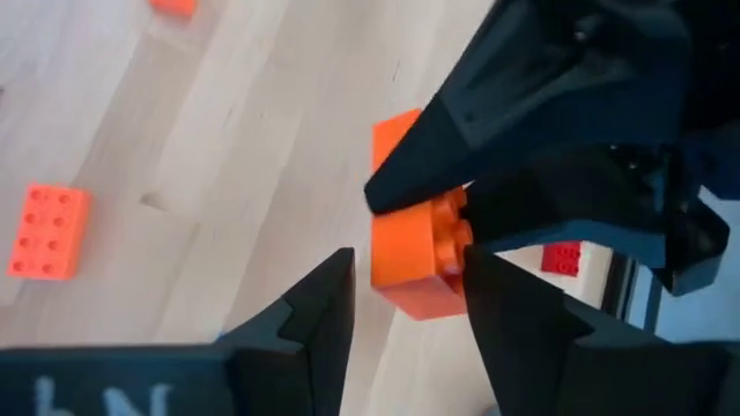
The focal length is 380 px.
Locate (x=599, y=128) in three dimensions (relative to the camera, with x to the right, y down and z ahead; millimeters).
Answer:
(54, -18, 86)

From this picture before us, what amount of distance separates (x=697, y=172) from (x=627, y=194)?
0.064 feet

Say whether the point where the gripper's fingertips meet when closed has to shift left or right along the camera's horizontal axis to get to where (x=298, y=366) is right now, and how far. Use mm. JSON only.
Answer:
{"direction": "left", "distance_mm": 21}

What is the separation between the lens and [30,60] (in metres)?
0.276

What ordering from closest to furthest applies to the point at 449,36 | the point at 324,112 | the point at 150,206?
1. the point at 150,206
2. the point at 324,112
3. the point at 449,36

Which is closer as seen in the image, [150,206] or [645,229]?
[645,229]

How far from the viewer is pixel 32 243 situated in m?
0.250

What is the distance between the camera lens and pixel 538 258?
0.404m

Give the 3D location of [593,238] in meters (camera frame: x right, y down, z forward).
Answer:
(0.079, 0.011, 0.129)

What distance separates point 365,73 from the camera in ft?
1.170

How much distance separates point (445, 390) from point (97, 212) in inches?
13.42

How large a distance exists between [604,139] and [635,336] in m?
0.047

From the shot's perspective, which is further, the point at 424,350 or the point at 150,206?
the point at 424,350

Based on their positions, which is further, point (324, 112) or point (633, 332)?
point (324, 112)

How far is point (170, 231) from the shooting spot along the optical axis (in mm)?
297

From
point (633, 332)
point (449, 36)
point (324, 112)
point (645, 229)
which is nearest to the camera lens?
point (633, 332)

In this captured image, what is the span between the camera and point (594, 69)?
0.082 metres

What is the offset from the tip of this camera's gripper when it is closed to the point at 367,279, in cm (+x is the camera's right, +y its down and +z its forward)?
(-1.1, 4.7, 23.5)

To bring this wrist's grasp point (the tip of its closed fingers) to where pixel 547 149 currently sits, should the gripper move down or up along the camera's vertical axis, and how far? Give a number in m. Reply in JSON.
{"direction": "up", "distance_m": 0.033}

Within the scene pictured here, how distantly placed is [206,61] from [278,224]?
15.0 cm

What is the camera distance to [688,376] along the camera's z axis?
3.9 cm

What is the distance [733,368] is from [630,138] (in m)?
0.064

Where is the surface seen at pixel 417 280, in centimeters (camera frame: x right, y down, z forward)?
(1.4, 1.9, 10.1)

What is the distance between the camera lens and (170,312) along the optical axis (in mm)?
294

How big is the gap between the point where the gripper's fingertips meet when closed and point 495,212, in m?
0.047

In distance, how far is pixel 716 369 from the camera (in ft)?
0.120

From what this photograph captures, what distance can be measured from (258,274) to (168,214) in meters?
0.086
